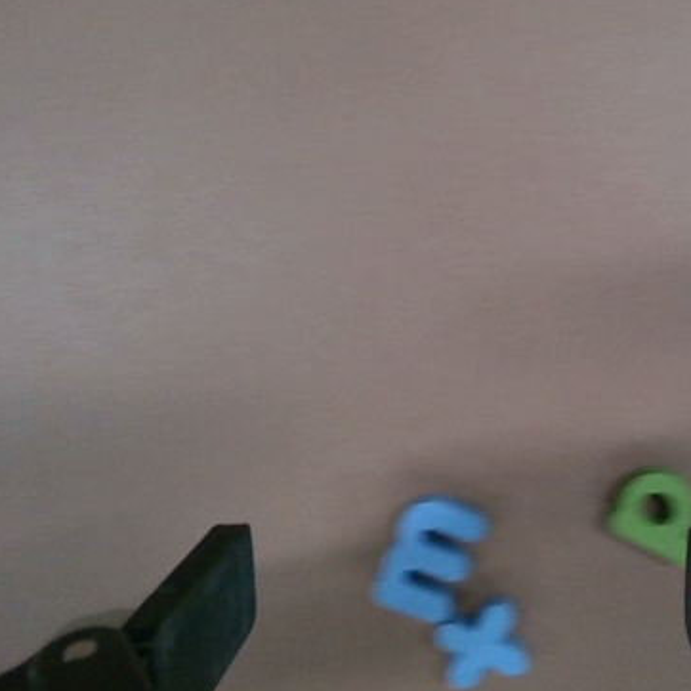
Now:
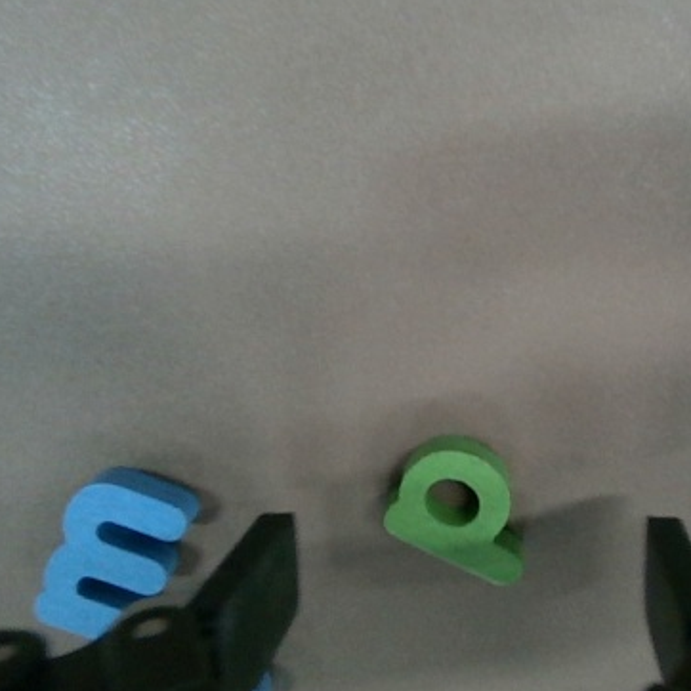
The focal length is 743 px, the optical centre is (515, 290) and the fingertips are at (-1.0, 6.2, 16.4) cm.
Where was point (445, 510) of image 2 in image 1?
[650, 514]
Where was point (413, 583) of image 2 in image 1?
[630, 567]
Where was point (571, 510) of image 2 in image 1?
out of view
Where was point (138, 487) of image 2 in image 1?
[449, 504]
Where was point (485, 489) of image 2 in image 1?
[679, 500]
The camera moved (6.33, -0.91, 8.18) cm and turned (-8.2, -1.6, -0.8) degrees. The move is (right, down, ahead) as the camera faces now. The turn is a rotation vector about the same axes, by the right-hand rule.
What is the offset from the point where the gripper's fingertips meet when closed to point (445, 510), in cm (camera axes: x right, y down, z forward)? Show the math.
Match in image 1: (650, 514)
Lens distortion: small
Without the rotation = (650, 514) rotated by (8.2, 1.6, 0.8) degrees = (665, 405)
Disparity in x = 665 - 445 = 220 px
Pixels from centre = 665 - 515 = 150 px
Depth = (focal length · move right - pixels from centre · move ahead) / disparity = (743 · 6.33 - 150 · 8.18) / 220 = (4703.19 - 1227) / 220 = 3476.19 / 220 = 15.8 cm
Right of the camera = (x - centre x) · depth / focal length = (445 - 515) · 15.8 / 743 = -1.5 cm
Down from the camera = (y - centre y) · depth / focal length = (510 - 290) · 15.8 / 743 = 4.7 cm
Offset = (right, down, depth) - fingertips = (-1.5, 4.7, 15.8) - (-1.0, 6.2, 16.4) = (-0.5, -1.5, -0.6) cm
If I closed now, would that point be between the fingertips? maybe
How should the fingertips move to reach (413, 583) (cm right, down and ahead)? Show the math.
Match in image 1: (630, 567)
Lens distortion: small
Without the rotation = (630, 567) rotated by (8.2, 1.6, 0.8) degrees = (643, 454)
Disparity in x = 643 - 413 = 230 px
Pixels from centre = 643 - 515 = 128 px
Depth = (focal length · move right - pixels from centre · move ahead) / disparity = (743 · 6.33 - 128 · 8.18) / 230 = (4703.19 - 1047.04) / 230 = 3656.15 / 230 = 15.9 cm
Right of the camera = (x - centre x) · depth / focal length = (413 - 515) · 15.9 / 743 = -2.2 cm
Down from the camera = (y - centre y) · depth / focal length = (583 - 290) · 15.9 / 743 = 6.3 cm
Offset = (right, down, depth) - fingertips = (-2.2, 6.3, 15.9) - (-1.0, 6.2, 16.4) = (-1.2, 0.1, -0.5) cm
If I closed now, would that point be between the fingertips? yes
